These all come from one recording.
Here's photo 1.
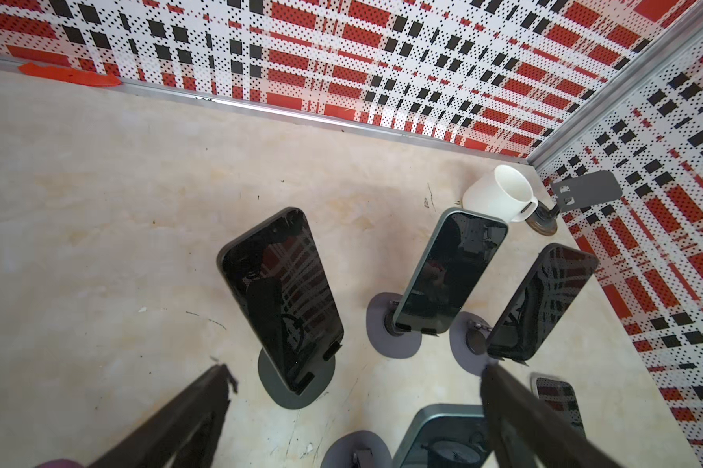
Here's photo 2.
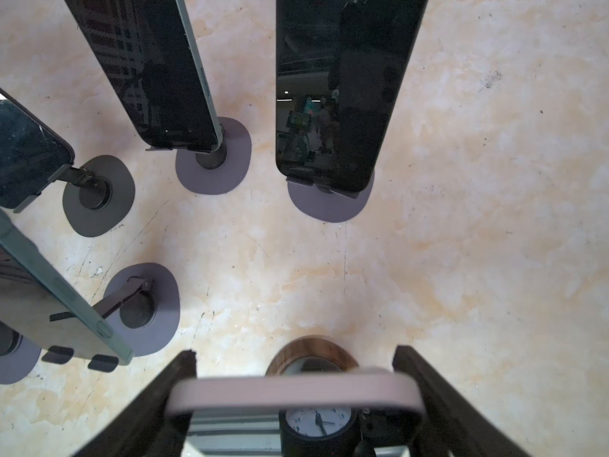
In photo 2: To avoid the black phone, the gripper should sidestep right.
